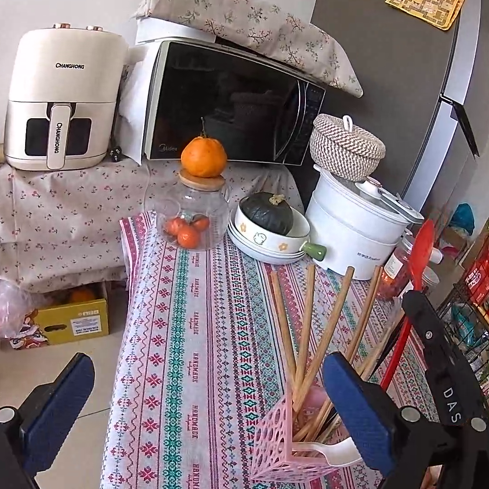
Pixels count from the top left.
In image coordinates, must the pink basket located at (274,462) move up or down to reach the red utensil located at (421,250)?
up
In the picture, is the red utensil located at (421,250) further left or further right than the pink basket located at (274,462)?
right
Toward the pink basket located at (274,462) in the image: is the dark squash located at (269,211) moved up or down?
down
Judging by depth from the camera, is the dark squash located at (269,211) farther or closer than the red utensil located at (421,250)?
farther
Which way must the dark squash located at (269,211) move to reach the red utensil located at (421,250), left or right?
right
